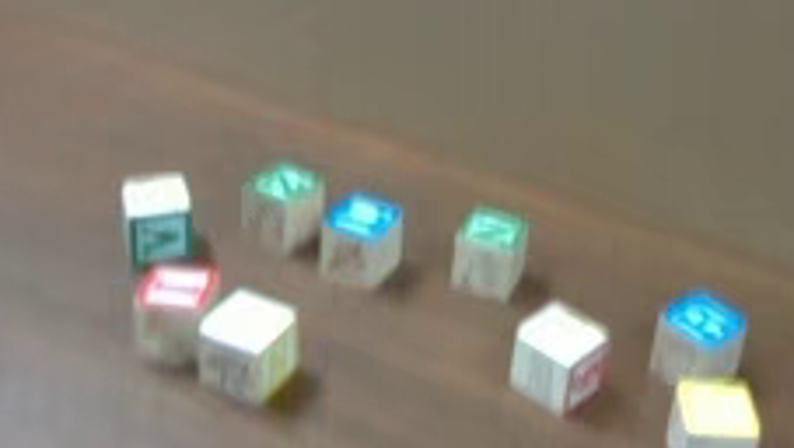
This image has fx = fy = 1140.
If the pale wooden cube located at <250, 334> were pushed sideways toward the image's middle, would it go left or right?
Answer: Right
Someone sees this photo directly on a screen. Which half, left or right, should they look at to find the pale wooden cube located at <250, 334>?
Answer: Left
